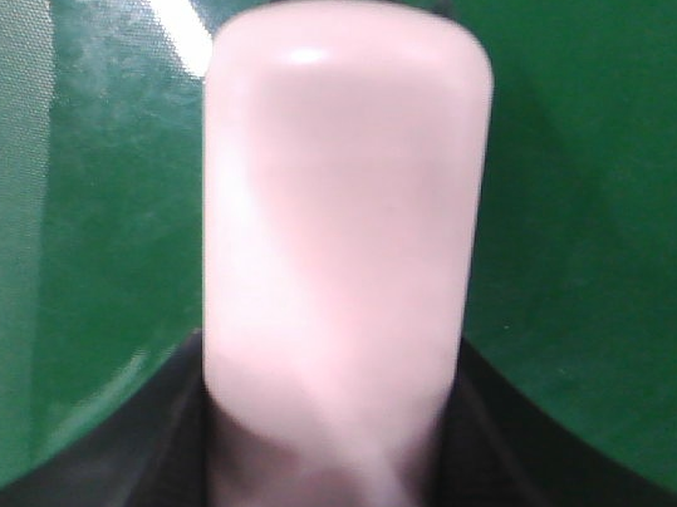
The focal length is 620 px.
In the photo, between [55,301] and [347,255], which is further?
[55,301]

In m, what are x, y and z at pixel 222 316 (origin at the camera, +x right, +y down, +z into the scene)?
(-0.018, 0.010, 0.096)

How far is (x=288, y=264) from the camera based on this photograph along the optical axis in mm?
89

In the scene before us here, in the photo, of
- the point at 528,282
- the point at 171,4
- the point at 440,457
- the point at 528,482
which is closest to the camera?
the point at 528,482

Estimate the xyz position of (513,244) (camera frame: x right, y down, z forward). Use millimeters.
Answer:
(57, -3, 207)

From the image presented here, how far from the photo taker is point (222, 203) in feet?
0.298

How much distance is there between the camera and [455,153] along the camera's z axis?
89 mm

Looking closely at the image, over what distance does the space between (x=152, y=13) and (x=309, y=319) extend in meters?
0.138

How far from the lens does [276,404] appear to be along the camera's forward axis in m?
0.097

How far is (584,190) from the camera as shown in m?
0.200

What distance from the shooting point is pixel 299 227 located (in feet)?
0.286

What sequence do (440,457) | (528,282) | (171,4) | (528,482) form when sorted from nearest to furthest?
(528,482)
(440,457)
(171,4)
(528,282)

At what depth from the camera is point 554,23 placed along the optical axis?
184 millimetres

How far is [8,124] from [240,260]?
5.96 inches

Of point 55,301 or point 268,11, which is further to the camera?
point 55,301

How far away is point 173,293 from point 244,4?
0.100 m

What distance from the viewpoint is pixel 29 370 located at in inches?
9.10

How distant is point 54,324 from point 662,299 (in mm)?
209

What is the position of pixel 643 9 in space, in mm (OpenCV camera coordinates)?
(89, -72, 182)

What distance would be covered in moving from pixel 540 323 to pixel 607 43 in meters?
0.092

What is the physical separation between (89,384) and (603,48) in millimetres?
208

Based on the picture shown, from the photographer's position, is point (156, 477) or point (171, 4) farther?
point (171, 4)

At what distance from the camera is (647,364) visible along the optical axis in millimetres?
218
